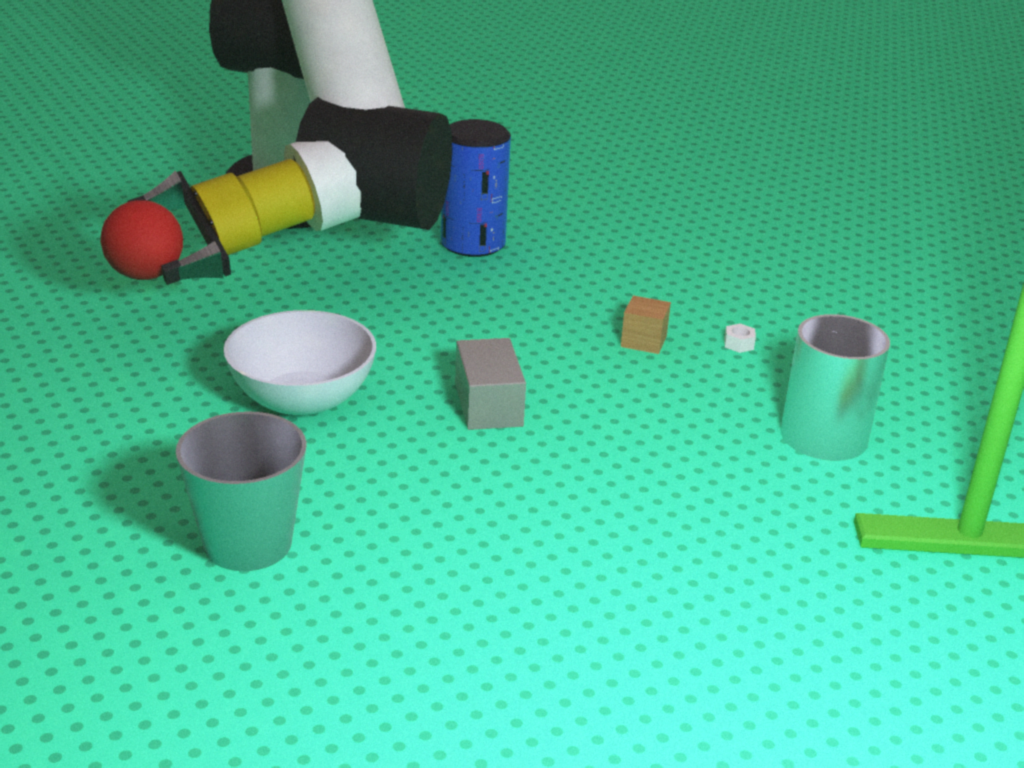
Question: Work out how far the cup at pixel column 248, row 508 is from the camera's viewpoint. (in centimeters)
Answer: 89.9 cm.

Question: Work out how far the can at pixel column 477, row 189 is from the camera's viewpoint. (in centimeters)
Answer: 132.2 cm.

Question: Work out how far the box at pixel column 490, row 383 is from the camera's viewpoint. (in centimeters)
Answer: 108.0 cm.

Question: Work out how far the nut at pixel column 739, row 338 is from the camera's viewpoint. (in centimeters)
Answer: 121.9 cm.

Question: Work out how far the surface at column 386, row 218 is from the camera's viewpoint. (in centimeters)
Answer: 121.3 cm.

